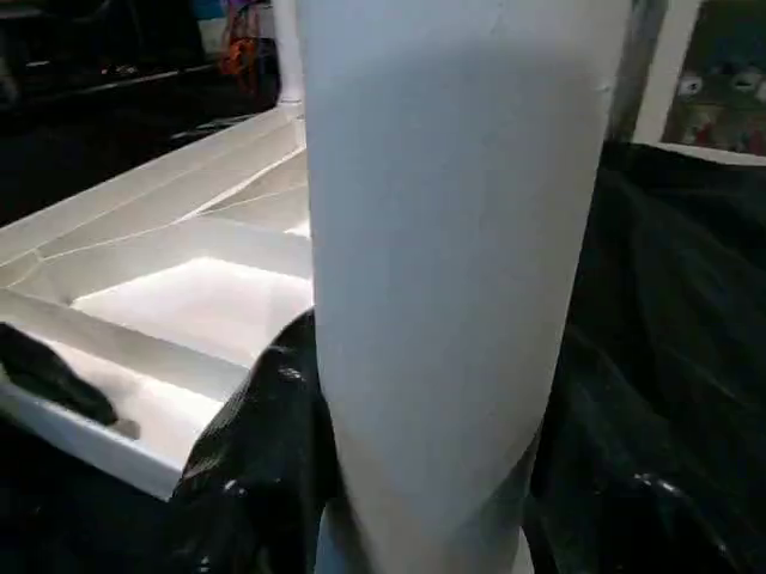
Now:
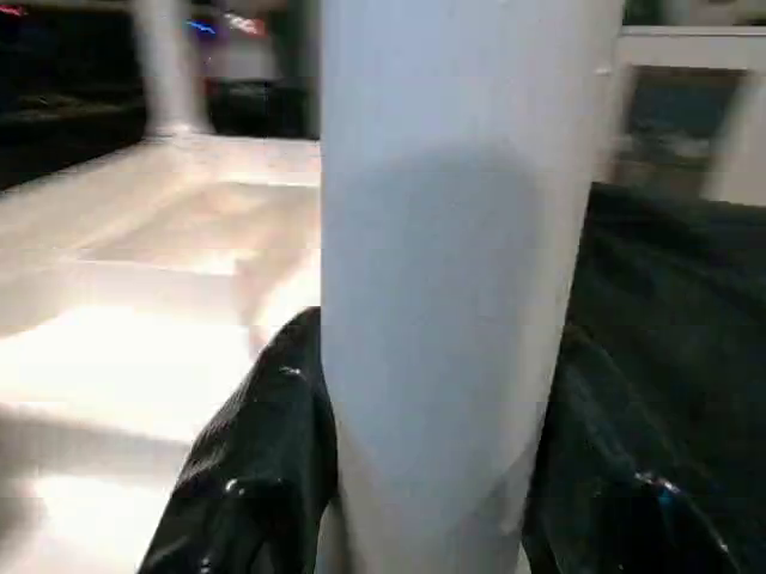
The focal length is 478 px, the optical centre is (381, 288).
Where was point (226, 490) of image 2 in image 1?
on the gripper
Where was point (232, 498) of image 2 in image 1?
on the gripper
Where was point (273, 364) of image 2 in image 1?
on the gripper
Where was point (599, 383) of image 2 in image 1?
on the gripper
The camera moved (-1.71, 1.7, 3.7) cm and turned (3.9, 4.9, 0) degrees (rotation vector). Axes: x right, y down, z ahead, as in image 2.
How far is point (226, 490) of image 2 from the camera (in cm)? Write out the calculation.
Same point in image 1: it moves with the camera, so can't triangulate
Depth: about 5.6 cm
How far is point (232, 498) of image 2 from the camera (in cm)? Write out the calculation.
Same point in image 1: it moves with the camera, so can't triangulate
Depth: about 5.5 cm
